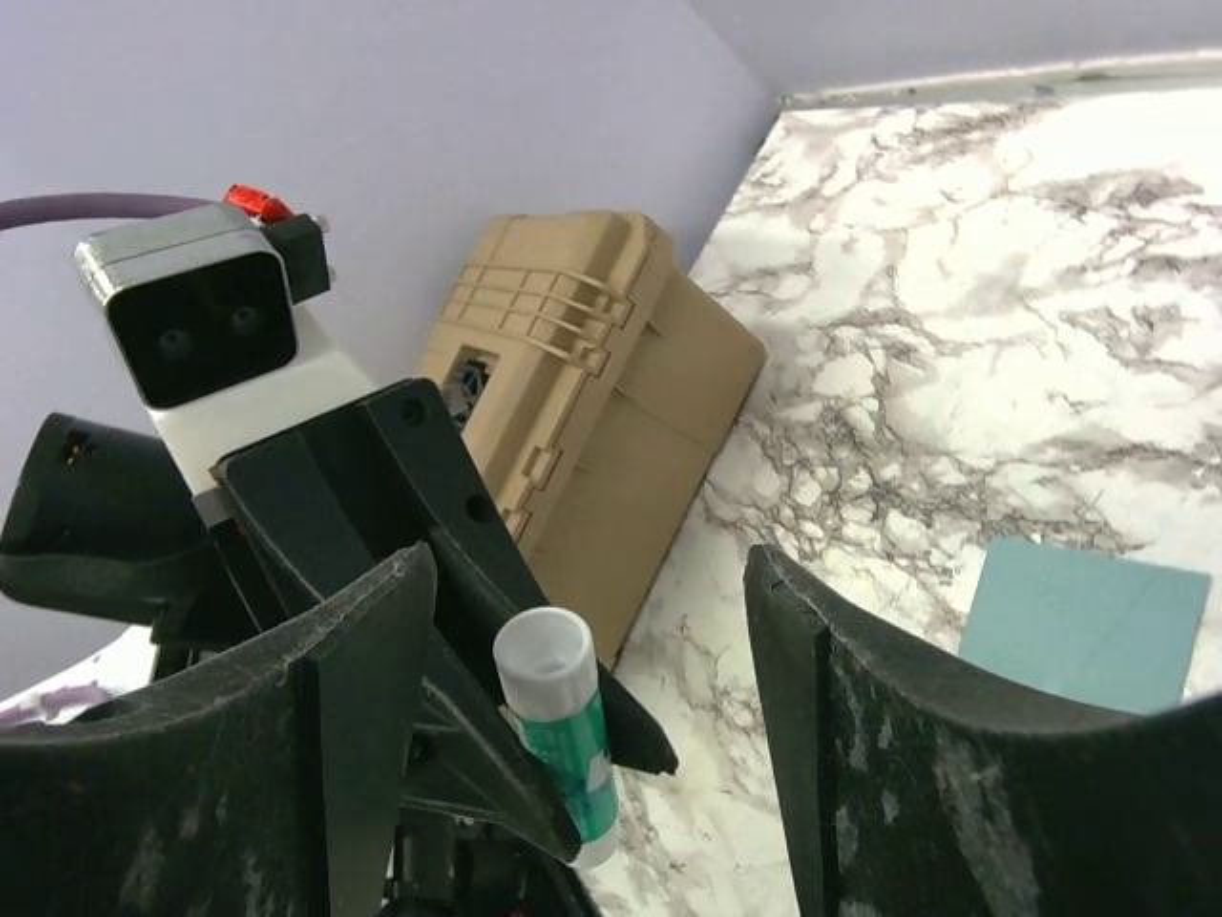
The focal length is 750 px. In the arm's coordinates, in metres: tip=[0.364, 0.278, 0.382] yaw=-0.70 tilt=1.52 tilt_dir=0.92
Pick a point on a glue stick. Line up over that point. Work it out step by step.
Glue stick: at (545, 644)
Where the gripper would land: (1132, 816)
Gap right in the image ≈ -0.012 m
Gap up in the image ≈ -0.013 m (measured in the arm's xy plane; from this camera angle, the point appears above the landing spot)
Image right, in the arm's axes = (cos(yaw), sin(yaw)) = (cos(-0.70), sin(-0.70)) = (0.765, -0.644)
Image up, in the arm's axes = (-sin(yaw), cos(yaw)) = (0.644, 0.765)
Move = gap right × image right + gap up × image up = -0.012 × (0.765, -0.644) + (-0.013) × (0.644, 0.765) = (-0.018, -0.002) m
New position = tip + move = (0.364, 0.278) + (-0.018, -0.002) = (0.346, 0.276) m
Length of the move = √((-0.018)² + (-0.002)²) = 0.018 m
Lined up before moving (within 0.02 m)? 0.018 < 0.02, so yes
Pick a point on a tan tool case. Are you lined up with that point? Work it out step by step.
Tan tool case: at (596, 377)
Where the gripper would land: (1132, 816)
Gap right in the image ≈ -0.191 m
Gap up in the image ≈ 0.295 m
Image right, in the arm's axes = (cos(yaw), sin(yaw)) = (cos(-0.70), sin(-0.70)) = (0.765, -0.644)
Image up, in the arm's axes = (-sin(yaw), cos(yaw)) = (0.644, 0.765)
Move = gap right × image right + gap up × image up = -0.191 × (0.765, -0.644) + 0.295 × (0.644, 0.765) = (0.044, 0.349) m
New position = tip + move = (0.364, 0.278) + (0.044, 0.349) = (0.408, 0.627) m
Length of the move = √(0.044² + 0.349²) = 0.352 m
Lined up (within 0.02 m)? 0.352 ≥ 0.02, so no
